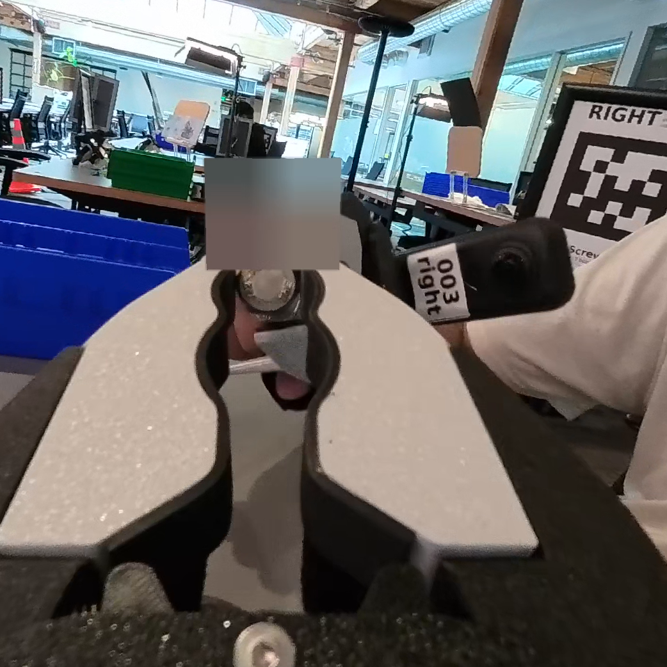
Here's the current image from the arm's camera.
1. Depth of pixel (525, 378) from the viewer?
0.521 m.
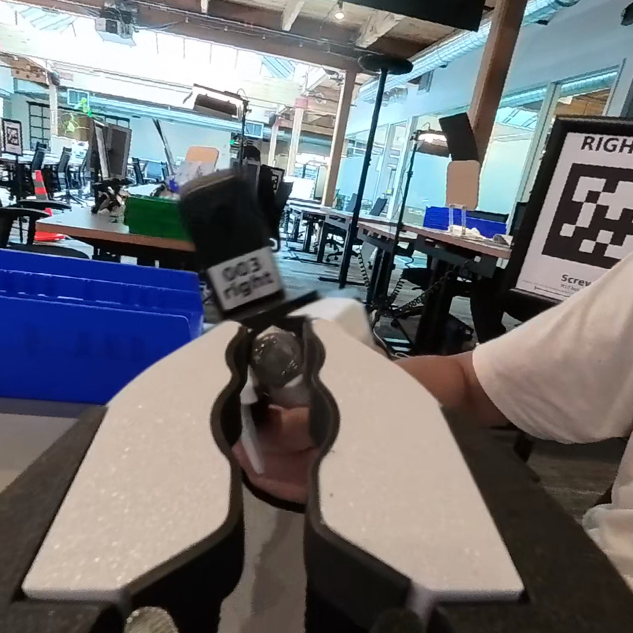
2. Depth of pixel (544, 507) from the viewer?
0.074 m.
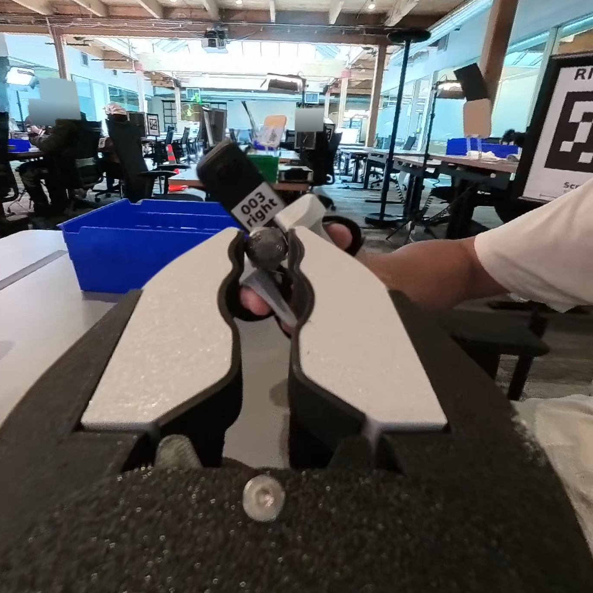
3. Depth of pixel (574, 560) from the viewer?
0.054 m.
